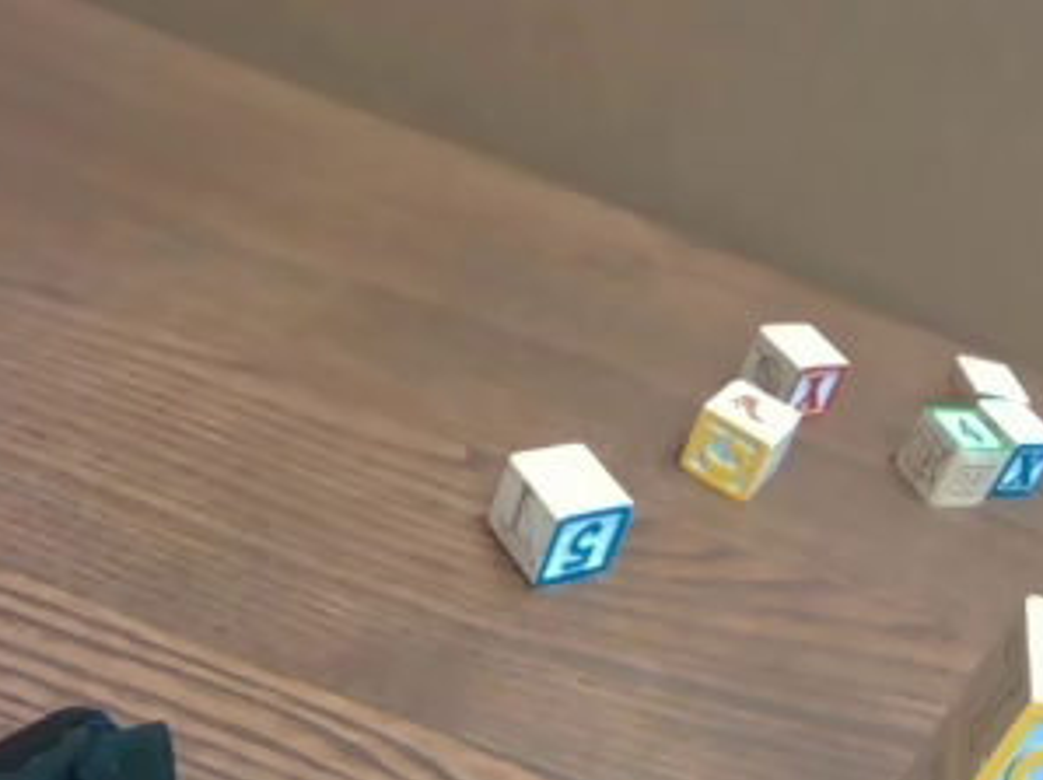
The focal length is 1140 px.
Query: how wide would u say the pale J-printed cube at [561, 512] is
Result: 0.038 metres.
